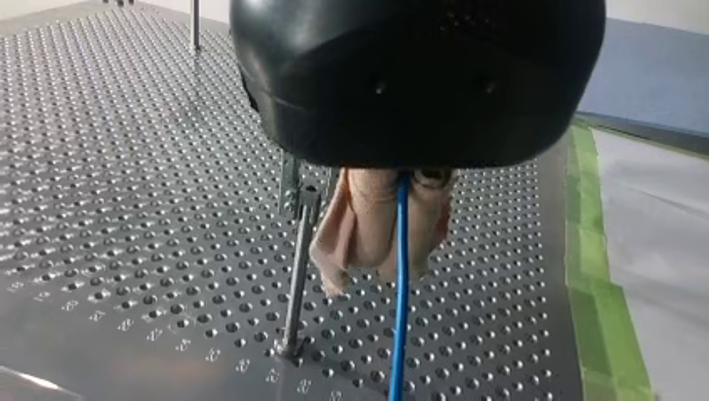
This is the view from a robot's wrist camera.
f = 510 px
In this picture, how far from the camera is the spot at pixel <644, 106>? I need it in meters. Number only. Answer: 0.84
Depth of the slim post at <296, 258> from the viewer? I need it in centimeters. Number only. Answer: 28
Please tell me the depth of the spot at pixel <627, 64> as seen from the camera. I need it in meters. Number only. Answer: 0.97
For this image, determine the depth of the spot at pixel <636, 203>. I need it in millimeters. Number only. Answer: 605
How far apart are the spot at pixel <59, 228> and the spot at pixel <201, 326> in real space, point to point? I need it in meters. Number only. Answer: 0.15
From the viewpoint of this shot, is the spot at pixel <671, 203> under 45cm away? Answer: No
